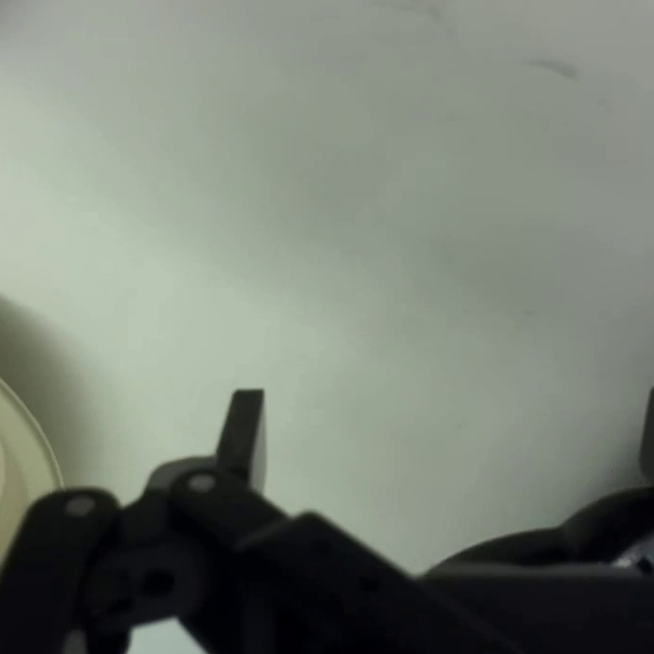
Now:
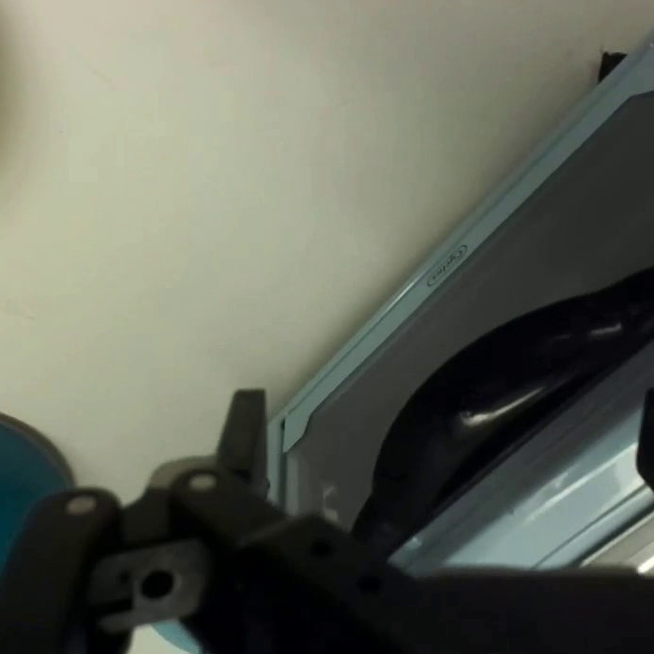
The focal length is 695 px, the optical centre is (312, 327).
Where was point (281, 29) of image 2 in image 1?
[385, 366]
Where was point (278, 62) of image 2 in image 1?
[384, 397]
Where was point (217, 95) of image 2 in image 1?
[319, 436]
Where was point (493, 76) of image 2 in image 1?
[622, 383]
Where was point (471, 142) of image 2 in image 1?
[605, 451]
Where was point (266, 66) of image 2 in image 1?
[372, 403]
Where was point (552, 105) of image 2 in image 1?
out of view
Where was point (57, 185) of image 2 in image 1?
hidden
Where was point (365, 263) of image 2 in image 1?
hidden
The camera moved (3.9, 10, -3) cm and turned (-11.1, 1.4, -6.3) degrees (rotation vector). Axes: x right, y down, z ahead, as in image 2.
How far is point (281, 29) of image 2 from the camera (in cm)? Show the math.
In image 1: (385, 366)
Lens distortion: small
Corrected for the turn = (385, 366) rotated by (11.1, -1.4, 6.3) degrees = (371, 238)
Parallax in y = 238 - 29 = 209 px
Pixels from centre = 238 - 327 = -89 px
Depth = (focal length * move down - pixels from centre * move ahead) / parallax = (695 * 10 - (-89) * (-3)) / 209 = (6950 - 267) / 209 = 6683 / 209 = 32.0 cm
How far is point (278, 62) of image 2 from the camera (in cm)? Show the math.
In image 1: (384, 397)
Lens distortion: small
Corrected for the turn = (384, 397) rotated by (11.1, -1.4, 6.3) degrees = (366, 269)
Parallax in y = 269 - 62 = 207 px
Pixels from centre = 269 - 327 = -58 px
Depth = (focal length * move down - pixels from centre * move ahead) / parallax = (695 * 10 - (-58) * (-3)) / 207 = (6950 - 174) / 207 = 6776 / 207 = 32.7 cm
